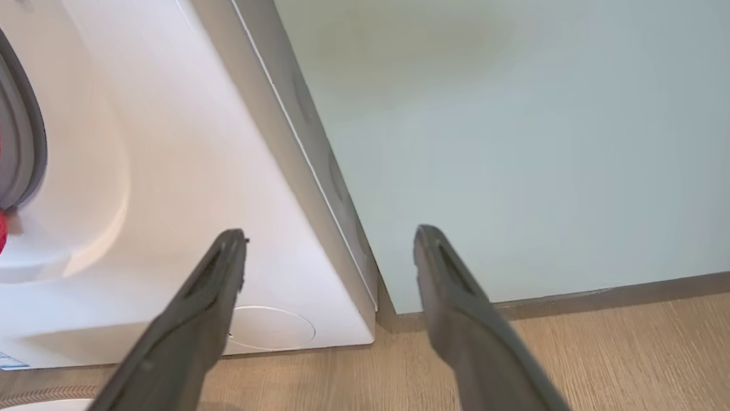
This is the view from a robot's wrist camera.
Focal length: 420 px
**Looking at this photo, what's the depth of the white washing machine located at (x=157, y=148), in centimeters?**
26.2 cm

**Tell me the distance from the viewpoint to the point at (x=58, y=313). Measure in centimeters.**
44.3 cm

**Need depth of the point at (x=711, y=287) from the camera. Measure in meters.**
0.479 m

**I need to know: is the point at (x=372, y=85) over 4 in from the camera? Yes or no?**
yes

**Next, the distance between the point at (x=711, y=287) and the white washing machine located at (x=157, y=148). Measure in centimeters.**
57.6 cm

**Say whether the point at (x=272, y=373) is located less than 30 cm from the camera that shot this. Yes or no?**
no

